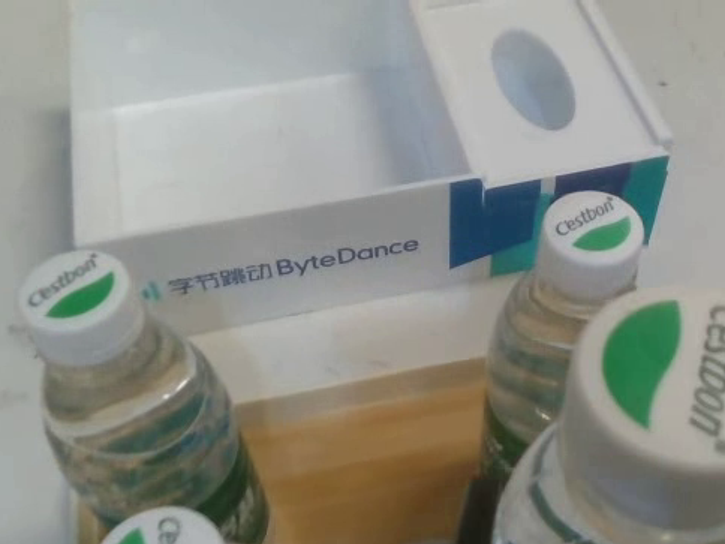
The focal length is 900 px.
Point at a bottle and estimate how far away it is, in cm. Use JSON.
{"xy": [143, 435], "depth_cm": 28.9}
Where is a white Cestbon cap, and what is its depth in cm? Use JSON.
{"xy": [83, 313], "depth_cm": 25.9}
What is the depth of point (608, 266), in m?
0.277
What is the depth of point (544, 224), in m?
0.285
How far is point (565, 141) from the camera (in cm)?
47.6
